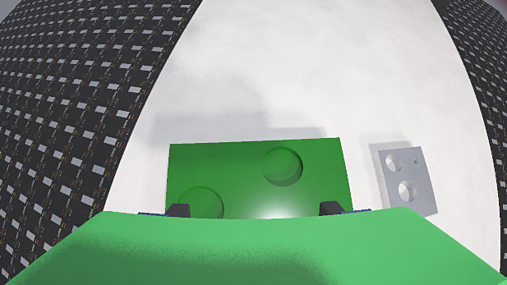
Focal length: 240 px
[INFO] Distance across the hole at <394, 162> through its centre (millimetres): 23
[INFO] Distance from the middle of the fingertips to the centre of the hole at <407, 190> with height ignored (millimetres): 176
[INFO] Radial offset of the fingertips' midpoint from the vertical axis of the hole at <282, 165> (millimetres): 65
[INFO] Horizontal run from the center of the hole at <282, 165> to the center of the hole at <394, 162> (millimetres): 133
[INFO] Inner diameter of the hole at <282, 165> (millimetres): 41
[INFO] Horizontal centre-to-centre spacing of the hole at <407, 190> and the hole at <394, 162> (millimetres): 36
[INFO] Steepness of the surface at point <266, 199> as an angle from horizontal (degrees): 0
